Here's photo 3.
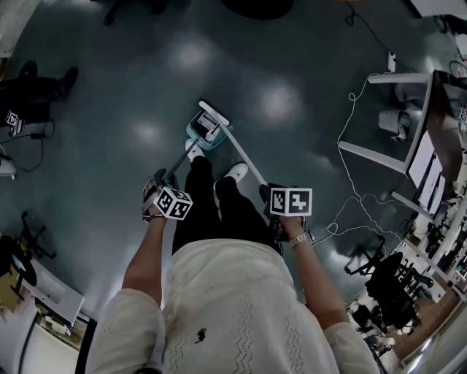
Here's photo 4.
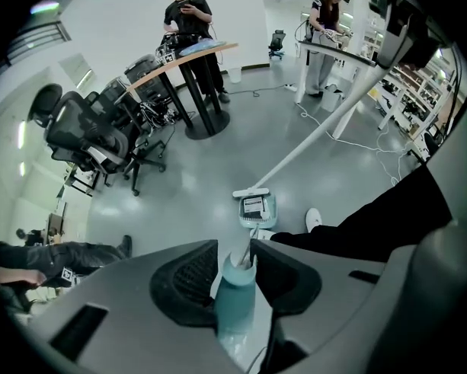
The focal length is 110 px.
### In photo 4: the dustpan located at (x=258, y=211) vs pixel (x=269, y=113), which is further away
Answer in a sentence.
Comparing pixel (x=269, y=113) and the dustpan located at (x=258, y=211), the more distant object is pixel (x=269, y=113).

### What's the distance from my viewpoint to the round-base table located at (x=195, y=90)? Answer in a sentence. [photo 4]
The round-base table located at (x=195, y=90) appears at a camera distance of 29.2 inches.

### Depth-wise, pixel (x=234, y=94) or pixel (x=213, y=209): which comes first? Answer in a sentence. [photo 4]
Pixel (x=234, y=94) and pixel (x=213, y=209) differ in depth, and the closer of them is pixel (x=213, y=209).

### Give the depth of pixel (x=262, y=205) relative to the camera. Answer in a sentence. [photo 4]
Looking through the camera, pixel (x=262, y=205) is about 30.1 inches away.

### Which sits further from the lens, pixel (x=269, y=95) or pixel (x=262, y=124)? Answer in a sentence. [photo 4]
Between pixel (x=262, y=124) and pixel (x=269, y=95), the one lying at greater depth is pixel (x=269, y=95).

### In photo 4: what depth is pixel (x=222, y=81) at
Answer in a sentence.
Looking through the camera, pixel (x=222, y=81) is about 50.5 inches away.

